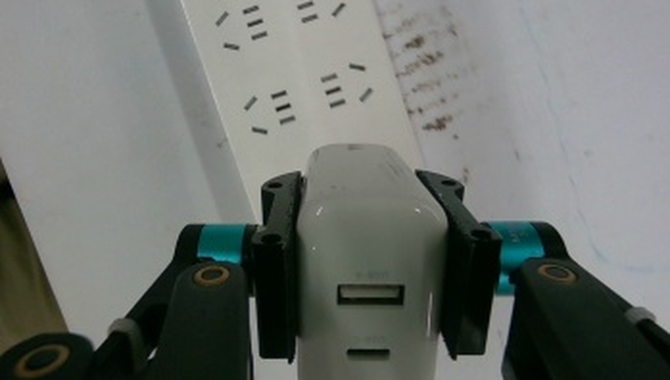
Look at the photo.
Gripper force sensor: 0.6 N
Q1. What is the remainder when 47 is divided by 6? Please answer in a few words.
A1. The remainder is 5.

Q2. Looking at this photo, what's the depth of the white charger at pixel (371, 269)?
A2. 79 millimeters

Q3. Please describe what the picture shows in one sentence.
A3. A black gripper with teal parts holds a white charger with two ports in front of a white power strip lying on a pale, marked surface.

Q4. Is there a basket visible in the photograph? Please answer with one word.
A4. No

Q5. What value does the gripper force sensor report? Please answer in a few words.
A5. 0.6 N

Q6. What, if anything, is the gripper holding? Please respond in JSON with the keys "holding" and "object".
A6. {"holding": true, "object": "white charger"}

